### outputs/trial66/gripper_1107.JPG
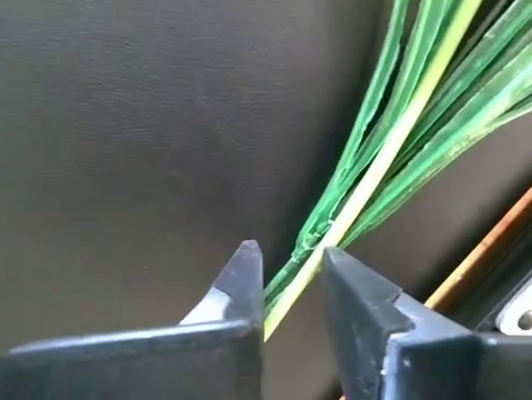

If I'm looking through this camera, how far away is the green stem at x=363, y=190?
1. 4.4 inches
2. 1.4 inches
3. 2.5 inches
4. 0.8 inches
1
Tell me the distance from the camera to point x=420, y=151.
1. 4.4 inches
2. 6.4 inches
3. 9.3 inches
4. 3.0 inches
1
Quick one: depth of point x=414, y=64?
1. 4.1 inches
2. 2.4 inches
1
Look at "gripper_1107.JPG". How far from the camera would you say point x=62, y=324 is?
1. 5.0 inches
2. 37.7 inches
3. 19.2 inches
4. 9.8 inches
1
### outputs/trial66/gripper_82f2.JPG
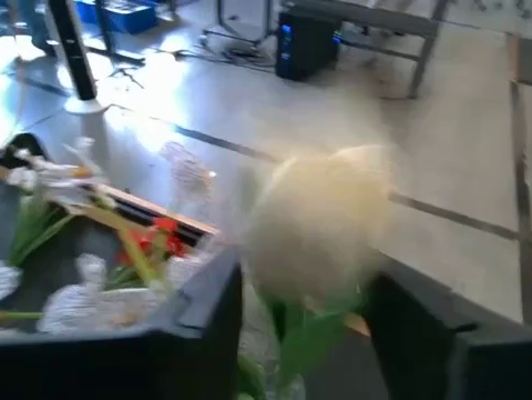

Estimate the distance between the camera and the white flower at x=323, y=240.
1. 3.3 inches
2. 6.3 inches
1
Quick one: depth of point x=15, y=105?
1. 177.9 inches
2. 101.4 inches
2
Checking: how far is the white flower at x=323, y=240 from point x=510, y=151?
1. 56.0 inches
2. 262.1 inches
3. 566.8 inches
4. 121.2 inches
4
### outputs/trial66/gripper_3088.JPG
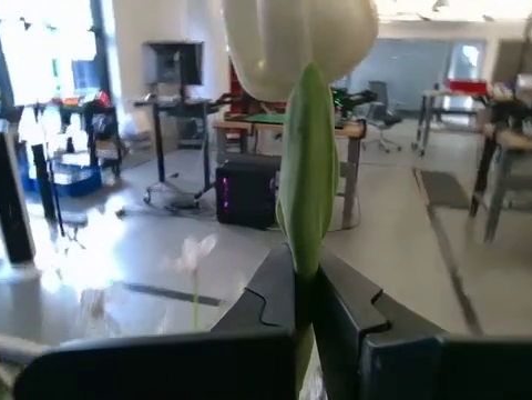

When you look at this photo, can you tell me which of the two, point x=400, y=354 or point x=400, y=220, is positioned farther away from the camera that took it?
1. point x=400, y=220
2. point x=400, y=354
1
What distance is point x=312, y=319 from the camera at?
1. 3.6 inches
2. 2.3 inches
1
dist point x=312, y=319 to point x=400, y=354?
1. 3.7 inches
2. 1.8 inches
2
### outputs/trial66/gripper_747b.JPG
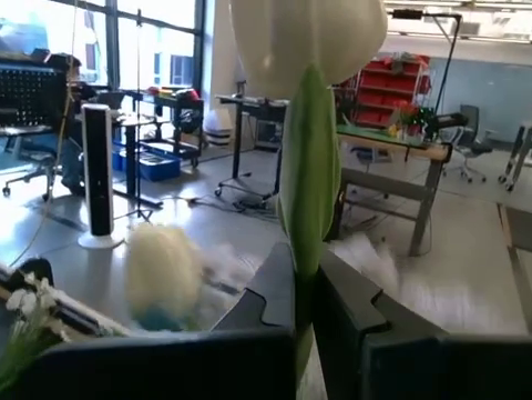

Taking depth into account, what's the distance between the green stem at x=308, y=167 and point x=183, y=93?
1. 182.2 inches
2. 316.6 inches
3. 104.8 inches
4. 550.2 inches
1
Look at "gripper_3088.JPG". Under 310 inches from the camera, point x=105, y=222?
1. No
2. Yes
2
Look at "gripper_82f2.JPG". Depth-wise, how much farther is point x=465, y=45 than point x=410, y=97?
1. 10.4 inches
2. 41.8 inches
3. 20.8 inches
2
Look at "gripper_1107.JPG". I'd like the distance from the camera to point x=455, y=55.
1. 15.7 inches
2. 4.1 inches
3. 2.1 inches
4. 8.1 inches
2
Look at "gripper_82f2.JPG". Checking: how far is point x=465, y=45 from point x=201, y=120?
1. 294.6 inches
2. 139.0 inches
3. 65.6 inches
2
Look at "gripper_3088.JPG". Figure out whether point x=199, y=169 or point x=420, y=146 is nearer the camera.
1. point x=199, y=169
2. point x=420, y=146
1
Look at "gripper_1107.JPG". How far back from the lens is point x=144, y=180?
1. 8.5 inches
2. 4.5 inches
2
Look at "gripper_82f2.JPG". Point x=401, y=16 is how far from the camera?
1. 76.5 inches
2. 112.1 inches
2
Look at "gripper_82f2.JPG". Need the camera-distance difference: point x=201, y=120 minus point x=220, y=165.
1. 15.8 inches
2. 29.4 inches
1
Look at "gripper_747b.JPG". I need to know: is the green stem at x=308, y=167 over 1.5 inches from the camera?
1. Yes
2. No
1
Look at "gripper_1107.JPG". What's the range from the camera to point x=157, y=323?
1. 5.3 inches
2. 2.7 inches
1
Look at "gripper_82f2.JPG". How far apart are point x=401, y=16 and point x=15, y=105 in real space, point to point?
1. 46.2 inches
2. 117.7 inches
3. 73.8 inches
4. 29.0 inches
2
